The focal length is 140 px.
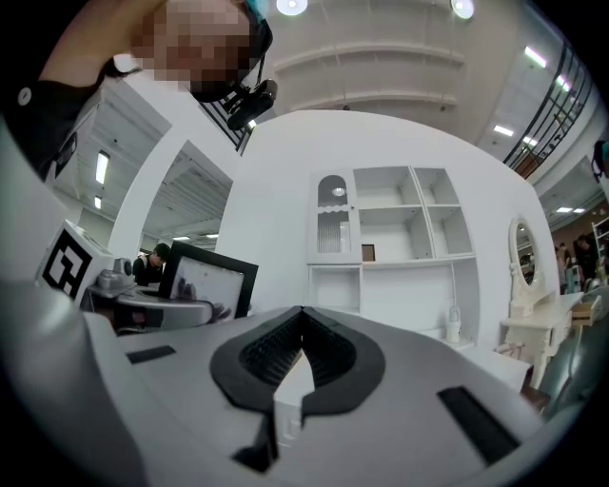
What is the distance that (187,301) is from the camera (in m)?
0.126

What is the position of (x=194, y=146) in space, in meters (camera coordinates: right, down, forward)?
(-1.150, -0.968, 1.124)

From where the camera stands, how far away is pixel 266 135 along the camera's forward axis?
1830 millimetres

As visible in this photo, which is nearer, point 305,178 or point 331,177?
point 331,177

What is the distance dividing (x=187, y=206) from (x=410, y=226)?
3643mm

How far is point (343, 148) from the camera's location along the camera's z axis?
1.304 m

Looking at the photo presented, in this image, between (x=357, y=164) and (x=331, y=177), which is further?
(x=357, y=164)

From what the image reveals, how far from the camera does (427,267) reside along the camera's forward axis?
79.9 centimetres

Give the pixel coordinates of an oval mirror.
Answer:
(527, 276)

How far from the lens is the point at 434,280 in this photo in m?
0.760

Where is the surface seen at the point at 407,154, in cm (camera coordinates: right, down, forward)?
(98.5, -81.4, 108.1)

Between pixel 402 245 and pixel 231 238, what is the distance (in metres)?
1.511

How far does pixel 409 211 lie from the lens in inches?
29.69

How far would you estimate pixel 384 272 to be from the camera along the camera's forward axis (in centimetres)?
88.3

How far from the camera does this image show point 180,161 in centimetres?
138.9

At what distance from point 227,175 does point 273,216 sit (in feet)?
3.194

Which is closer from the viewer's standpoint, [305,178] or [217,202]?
[305,178]

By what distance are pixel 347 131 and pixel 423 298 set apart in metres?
1.766
